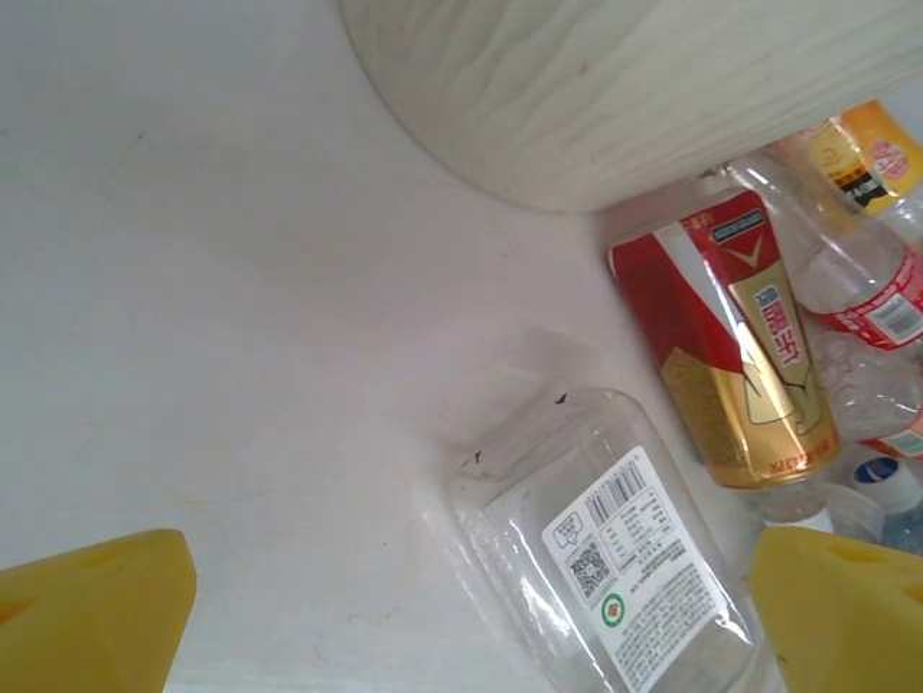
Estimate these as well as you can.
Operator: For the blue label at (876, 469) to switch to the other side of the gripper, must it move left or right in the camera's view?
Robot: left
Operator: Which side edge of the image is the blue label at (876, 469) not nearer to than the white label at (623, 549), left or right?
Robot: left
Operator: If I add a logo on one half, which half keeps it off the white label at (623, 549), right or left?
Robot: left
